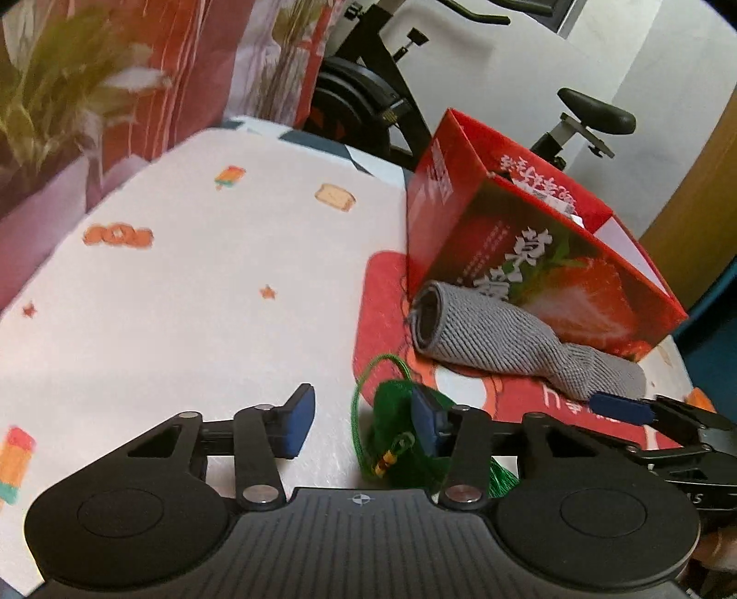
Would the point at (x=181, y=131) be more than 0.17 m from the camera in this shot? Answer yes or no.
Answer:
yes
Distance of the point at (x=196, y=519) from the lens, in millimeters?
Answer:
48 mm
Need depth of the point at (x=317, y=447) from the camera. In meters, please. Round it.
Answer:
0.18 m
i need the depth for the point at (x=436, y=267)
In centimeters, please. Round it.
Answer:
26 cm
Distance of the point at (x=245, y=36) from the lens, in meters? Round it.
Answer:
0.32 m
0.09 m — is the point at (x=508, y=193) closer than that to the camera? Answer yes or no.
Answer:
no
